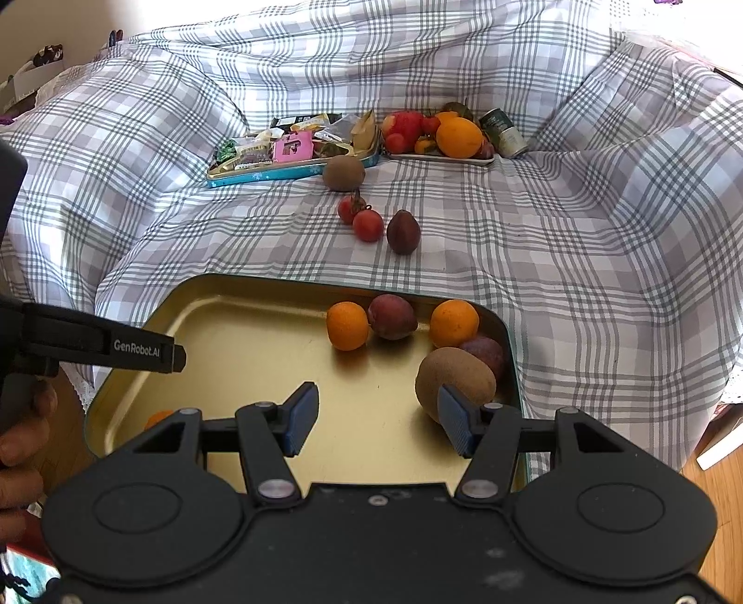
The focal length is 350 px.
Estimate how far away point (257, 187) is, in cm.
50.1
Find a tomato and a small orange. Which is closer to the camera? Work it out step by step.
Tomato: at (367, 223), depth ≈ 36.7 cm
Small orange: at (455, 319), depth ≈ 26.6 cm
Compare the depths: 26.6 < 36.7
Closer to the camera: small orange
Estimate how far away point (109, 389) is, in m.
0.208
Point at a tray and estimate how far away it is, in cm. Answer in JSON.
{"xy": [254, 338], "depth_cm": 29.4}
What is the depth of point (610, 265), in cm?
32.4
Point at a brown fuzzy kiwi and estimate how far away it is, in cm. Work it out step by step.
Position in the image: (344, 173)
Opposite edges: (322, 173), (365, 173)
Apparent size = 365 - 322 = 43 px
Physical size ≈ 5.9 cm
Depth = focal length · physical size / apparent size = 350 · 5.9 / 43 = 48.0 cm
